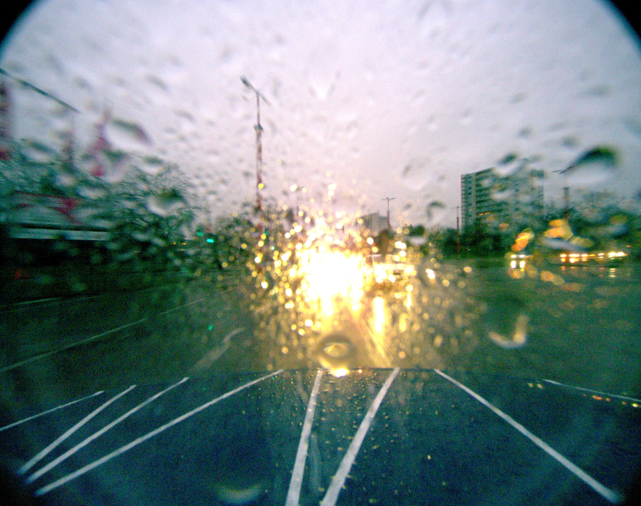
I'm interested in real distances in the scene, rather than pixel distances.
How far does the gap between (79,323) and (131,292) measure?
5.39 m

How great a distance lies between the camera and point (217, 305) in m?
7.74

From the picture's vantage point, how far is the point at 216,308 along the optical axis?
7288 mm

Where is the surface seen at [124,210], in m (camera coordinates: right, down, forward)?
(-24.14, -5.53, 27.51)

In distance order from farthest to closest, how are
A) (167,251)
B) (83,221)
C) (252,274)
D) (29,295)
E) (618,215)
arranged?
(618,215) > (167,251) > (252,274) > (83,221) > (29,295)

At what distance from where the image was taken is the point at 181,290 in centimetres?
1129

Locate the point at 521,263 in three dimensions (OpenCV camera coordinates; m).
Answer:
(40.37, 1.66, 45.44)

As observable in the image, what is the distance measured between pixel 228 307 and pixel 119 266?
112ft

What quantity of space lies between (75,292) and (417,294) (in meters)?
15.3

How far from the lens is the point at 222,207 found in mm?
12492

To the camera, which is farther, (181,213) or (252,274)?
(181,213)

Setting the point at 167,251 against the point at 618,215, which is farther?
the point at 618,215

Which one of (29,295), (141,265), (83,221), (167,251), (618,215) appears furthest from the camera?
(618,215)

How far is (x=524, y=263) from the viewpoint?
148 ft

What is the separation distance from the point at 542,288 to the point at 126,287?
19486 millimetres

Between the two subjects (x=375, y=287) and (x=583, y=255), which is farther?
(x=583, y=255)

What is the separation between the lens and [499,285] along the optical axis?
10.4m

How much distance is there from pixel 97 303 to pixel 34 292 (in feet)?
18.0

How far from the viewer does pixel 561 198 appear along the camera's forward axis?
30.3 metres

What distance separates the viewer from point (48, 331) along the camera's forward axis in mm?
5183

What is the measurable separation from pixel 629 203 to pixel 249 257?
289ft

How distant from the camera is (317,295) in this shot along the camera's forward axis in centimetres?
900

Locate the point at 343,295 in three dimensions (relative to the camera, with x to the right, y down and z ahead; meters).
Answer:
(0.86, 1.61, 9.01)
